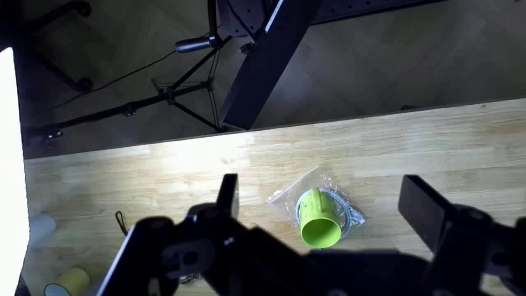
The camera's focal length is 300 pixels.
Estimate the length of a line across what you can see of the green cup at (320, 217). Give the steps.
True span ≈ 7.6 cm
Endpoints: (300, 222), (335, 214)
Span in pixels = √((335 - 300)² + (222 - 214)²) = 36 px
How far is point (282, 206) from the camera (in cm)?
75.4
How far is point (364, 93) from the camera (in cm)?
131.5
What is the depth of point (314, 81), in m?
1.34
